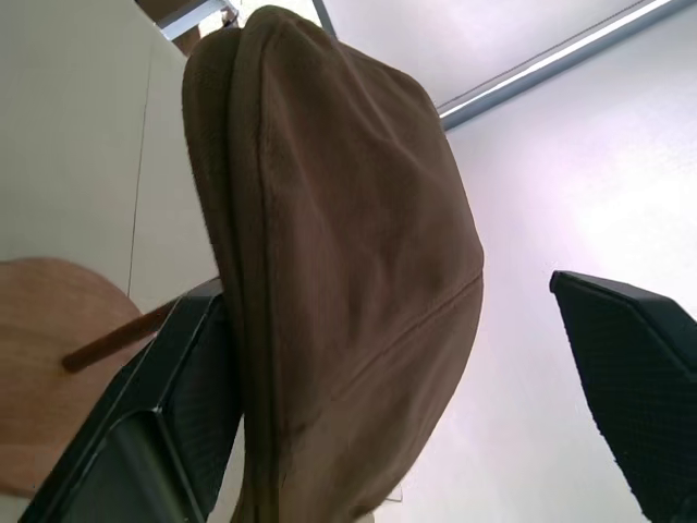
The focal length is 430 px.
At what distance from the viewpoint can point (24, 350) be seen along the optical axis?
24.7 cm

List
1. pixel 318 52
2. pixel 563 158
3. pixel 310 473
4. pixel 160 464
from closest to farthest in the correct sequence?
pixel 160 464
pixel 310 473
pixel 318 52
pixel 563 158

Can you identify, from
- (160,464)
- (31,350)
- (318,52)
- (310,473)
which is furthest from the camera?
(31,350)

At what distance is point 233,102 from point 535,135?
896 mm

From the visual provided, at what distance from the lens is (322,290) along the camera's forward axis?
0.08 m

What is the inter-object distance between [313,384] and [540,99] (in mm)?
970

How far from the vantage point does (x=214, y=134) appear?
7.8 centimetres

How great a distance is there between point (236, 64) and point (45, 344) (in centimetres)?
25.6

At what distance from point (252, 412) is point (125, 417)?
0.87 inches

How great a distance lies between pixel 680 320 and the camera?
68 millimetres

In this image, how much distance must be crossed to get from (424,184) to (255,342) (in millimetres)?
80

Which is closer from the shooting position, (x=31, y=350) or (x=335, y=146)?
(x=335, y=146)

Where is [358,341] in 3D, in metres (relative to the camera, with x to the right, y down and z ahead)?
(0.003, 0.018, 0.093)

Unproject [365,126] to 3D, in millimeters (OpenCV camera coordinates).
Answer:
(6, -36, 117)

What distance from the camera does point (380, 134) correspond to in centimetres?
12.2

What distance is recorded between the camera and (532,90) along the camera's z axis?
90.1 centimetres

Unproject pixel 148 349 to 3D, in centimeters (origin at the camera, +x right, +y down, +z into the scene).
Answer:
(-3.0, 1.3, 6.4)

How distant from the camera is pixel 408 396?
0.405 ft

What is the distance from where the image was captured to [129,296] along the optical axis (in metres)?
0.35

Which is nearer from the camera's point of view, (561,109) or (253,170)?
(253,170)

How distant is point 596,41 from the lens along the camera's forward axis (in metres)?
0.88

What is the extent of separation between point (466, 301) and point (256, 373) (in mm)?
92

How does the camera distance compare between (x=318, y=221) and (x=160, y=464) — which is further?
(x=318, y=221)
